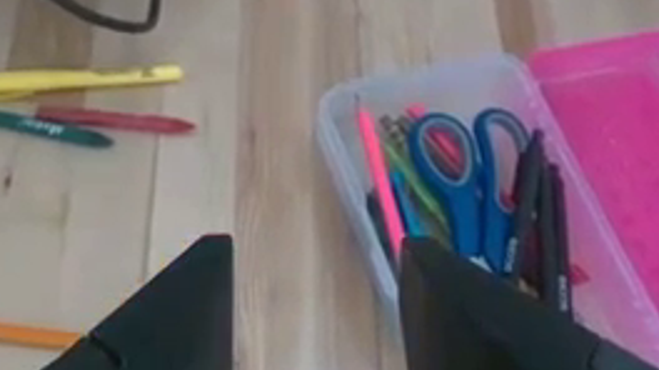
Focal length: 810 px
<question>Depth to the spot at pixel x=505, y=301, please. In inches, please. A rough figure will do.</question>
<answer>3 in</answer>
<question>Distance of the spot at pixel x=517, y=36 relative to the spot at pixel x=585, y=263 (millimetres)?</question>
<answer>168 mm</answer>
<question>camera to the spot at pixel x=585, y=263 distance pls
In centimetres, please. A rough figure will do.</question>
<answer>47 cm</answer>
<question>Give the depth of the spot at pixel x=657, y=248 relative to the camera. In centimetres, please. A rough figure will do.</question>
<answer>50 cm</answer>
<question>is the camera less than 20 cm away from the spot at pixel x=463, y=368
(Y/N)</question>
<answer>Y</answer>
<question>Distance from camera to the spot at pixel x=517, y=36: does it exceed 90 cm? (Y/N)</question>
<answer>N</answer>
